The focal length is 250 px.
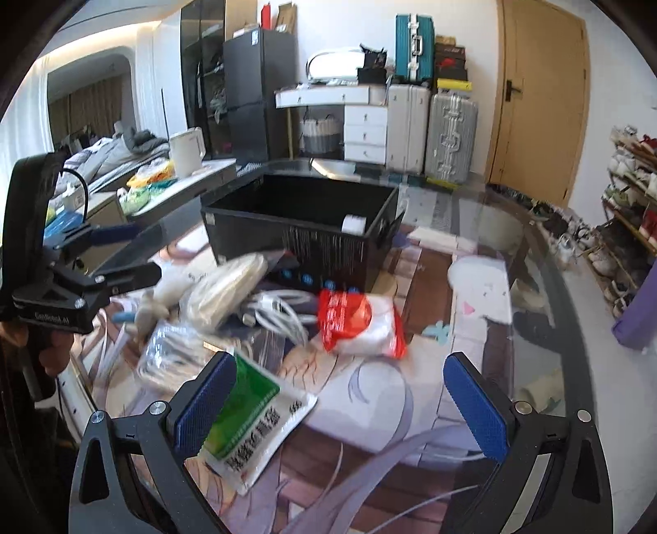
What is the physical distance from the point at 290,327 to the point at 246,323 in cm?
3.9

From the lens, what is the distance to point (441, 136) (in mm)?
1462

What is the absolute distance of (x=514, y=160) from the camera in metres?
1.67

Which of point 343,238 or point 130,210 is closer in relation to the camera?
point 343,238

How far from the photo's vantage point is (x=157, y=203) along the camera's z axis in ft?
2.39

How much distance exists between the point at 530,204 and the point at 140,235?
4.506 ft

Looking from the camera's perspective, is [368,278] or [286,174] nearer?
[368,278]

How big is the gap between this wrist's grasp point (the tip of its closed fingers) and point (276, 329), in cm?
5.5

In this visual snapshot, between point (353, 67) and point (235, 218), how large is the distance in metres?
2.31

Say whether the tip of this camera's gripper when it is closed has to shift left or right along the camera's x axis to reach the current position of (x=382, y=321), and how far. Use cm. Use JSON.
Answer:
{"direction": "right", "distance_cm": 3.0}

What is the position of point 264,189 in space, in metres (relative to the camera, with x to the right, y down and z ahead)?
(-0.101, -0.125, 0.305)

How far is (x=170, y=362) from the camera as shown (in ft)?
0.48

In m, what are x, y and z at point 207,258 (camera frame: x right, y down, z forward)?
(-0.166, -0.032, 0.281)

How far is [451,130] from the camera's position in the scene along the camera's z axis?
1402 millimetres

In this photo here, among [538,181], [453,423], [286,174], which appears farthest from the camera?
[538,181]

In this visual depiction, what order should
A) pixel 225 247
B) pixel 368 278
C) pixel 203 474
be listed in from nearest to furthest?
pixel 203 474, pixel 368 278, pixel 225 247

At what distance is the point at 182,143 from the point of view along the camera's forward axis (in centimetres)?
84.9

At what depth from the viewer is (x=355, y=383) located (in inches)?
6.66

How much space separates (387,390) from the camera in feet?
0.54

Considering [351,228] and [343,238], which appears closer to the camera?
[343,238]

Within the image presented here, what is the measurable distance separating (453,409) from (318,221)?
0.857ft

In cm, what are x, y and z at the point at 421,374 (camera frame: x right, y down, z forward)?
(5.9, 6.6, 17.3)

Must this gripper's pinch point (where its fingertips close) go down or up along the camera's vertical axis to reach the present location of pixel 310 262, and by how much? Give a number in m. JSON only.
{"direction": "up", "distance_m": 0.055}

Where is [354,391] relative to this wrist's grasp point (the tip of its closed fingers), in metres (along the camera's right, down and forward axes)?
(0.008, 0.037, 0.035)

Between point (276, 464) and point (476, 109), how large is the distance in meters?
1.95

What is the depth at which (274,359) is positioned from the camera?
174mm

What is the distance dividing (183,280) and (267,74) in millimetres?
2362
